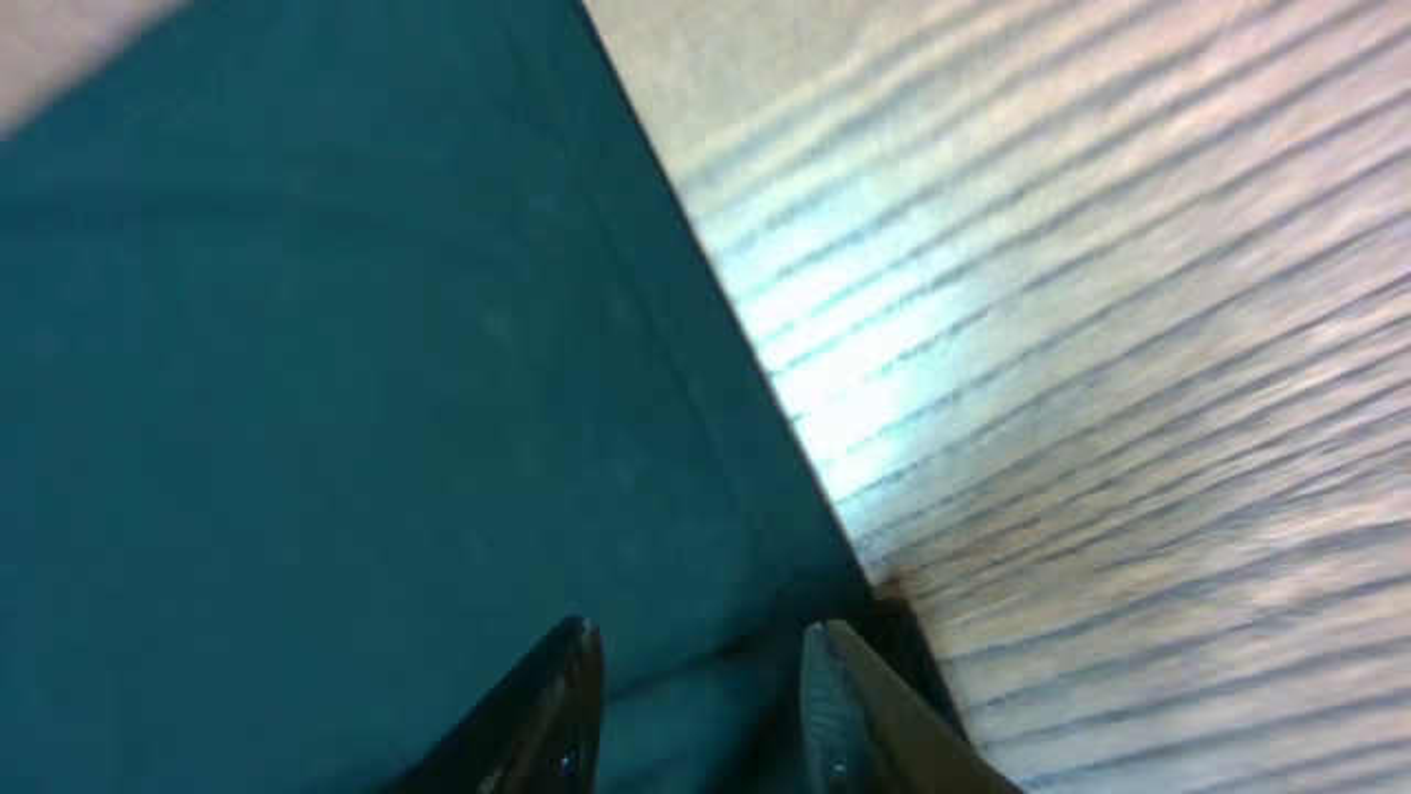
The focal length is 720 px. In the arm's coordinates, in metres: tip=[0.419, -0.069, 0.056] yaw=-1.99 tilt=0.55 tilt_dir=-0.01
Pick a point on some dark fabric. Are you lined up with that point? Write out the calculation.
Dark fabric: pixel (393, 431)
Where the gripper would land: (771, 573)
Gap right in the image ≈ -0.101 m
Gap up in the image ≈ 0.032 m
Image right, in the arm's axes = (cos(yaw), sin(yaw)) = (cos(-1.99), sin(-1.99)) = (-0.407, -0.913)
Image up, in the arm's axes = (-sin(yaw), cos(yaw)) = (0.913, -0.407)
Move = gap right * image right + gap up * image up = -0.101 * (-0.407, -0.913) + 0.032 * (0.913, -0.407) = (0.070, 0.079) m
Target = tip + move = (0.419, -0.069) + (0.070, 0.079) = (0.489, 0.010) m
Length of the move = sqrt(0.070^2 + 0.079^2) = 0.106 m
Lined up (within 0.02 m)? 0.106 >= 0.02, so no
